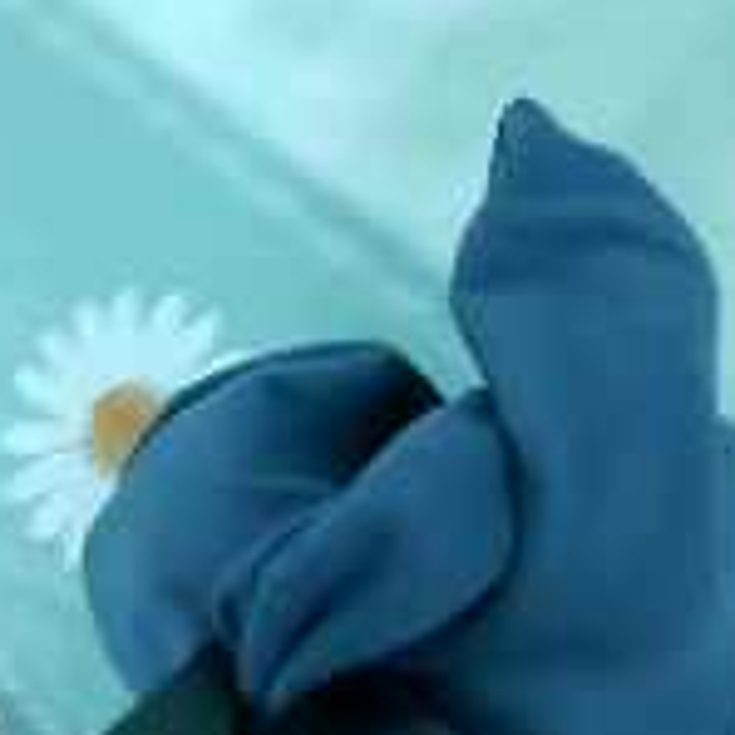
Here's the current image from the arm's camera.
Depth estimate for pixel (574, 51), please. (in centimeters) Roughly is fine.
approx. 45 cm
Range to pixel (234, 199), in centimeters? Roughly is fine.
approx. 47 cm
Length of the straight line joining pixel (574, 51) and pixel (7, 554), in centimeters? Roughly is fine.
approx. 31 cm
